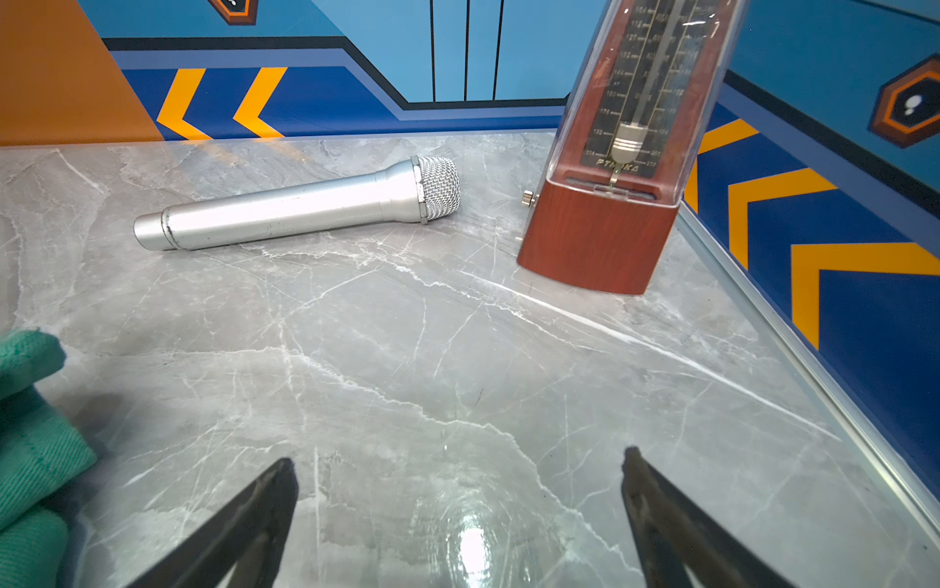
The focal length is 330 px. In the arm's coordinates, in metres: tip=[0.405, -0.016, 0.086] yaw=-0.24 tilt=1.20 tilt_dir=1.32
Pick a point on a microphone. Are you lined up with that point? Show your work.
Microphone: at (412, 192)
Spot straight below the gripper: (458, 523)
Offset right in the image ≈ -0.037 m
Offset up in the image ≈ 0.190 m
Image right, in the arm's axes = (cos(yaw), sin(yaw)) = (cos(-0.24), sin(-0.24)) = (0.971, -0.238)
Image up, in the arm's axes = (-sin(yaw), cos(yaw)) = (0.238, 0.971)
Move = offset right × image right + offset up × image up = -0.037 × (0.971, -0.238) + 0.190 × (0.238, 0.971) = (0.009, 0.193) m
New position = tip + move = (0.405, -0.016) + (0.009, 0.193) = (0.414, 0.177) m
Distance to move = √(0.009² + 0.193²) = 0.193 m
Lined up (within 0.02 m)? 0.193 ≥ 0.02, so no
